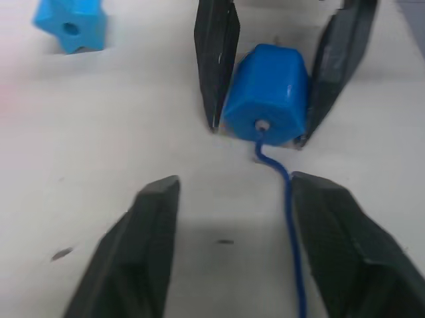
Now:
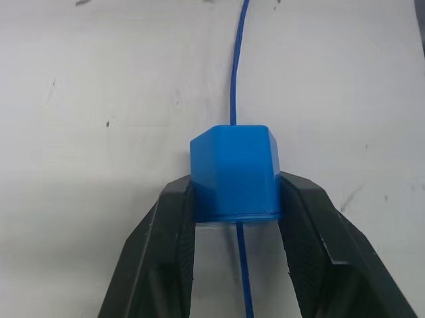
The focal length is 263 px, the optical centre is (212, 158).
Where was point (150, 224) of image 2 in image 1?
on the gripper
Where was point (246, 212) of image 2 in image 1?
moved
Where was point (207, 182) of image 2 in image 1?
moved
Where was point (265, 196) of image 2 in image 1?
moved
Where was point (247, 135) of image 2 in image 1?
moved
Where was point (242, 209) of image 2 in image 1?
moved
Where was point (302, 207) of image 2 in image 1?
on the gripper
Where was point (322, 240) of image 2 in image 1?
on the gripper
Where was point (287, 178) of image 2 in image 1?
on the gripper
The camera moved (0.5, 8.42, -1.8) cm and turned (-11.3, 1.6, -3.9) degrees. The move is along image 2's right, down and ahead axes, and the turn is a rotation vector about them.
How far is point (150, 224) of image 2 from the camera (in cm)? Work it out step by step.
In image 1: it moves with the camera, so can't triangulate
Depth ≈ 6.9 cm
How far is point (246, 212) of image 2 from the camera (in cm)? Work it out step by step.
In image 1: it moved, so can't triangulate
Depth ≈ 7.8 cm
